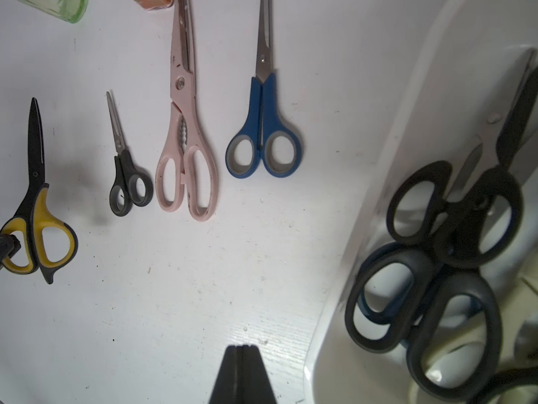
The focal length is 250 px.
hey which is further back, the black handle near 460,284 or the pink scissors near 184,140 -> the pink scissors
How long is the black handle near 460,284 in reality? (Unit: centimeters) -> 6.3 cm
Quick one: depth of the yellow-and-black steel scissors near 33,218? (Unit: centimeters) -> 24.5 cm
